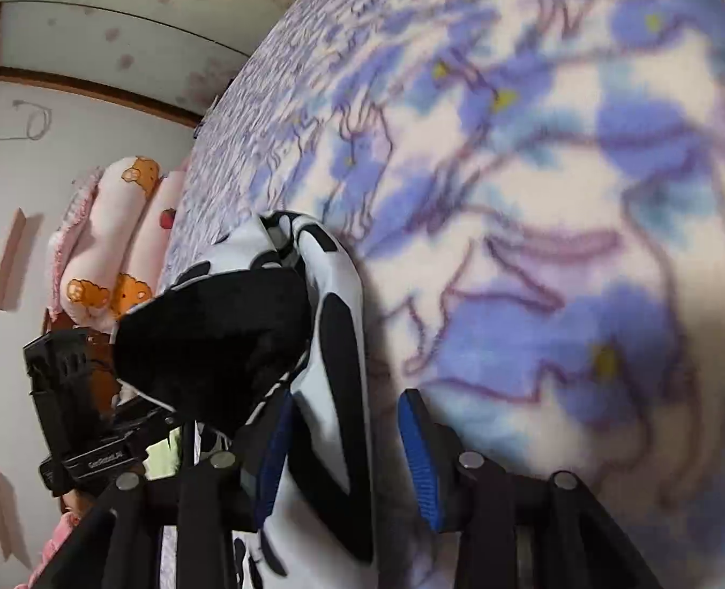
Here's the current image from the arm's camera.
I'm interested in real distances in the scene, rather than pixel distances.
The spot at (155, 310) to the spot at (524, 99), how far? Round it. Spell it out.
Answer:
Nineteen centimetres.
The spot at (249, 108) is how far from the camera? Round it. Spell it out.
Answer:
Fifty-six centimetres.
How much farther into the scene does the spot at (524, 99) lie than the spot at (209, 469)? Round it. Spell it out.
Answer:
Four centimetres.
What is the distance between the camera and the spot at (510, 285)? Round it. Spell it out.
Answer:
Ten centimetres.
